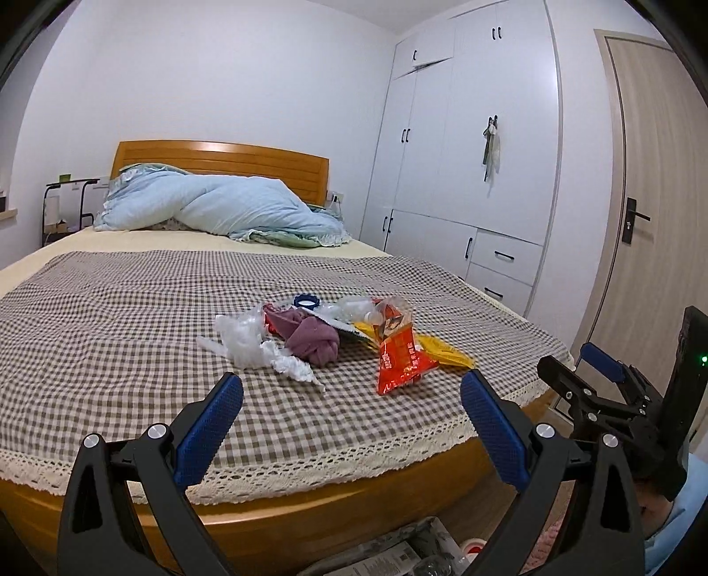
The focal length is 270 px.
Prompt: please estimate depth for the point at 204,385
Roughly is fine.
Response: 26 centimeters.

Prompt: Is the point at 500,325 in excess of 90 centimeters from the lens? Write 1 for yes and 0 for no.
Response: 0

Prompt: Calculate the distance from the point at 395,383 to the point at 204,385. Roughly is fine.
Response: 23 centimeters.

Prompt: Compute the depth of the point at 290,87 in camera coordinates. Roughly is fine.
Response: 171 centimeters.

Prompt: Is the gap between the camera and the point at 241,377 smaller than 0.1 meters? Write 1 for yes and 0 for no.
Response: 0

